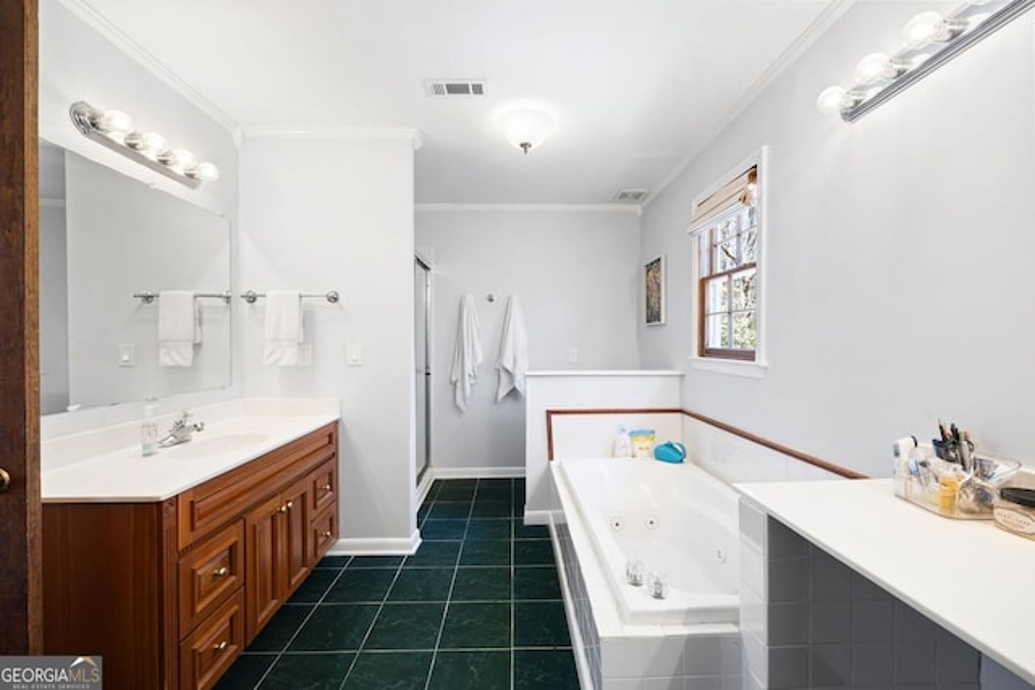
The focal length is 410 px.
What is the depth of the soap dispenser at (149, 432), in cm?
161.4
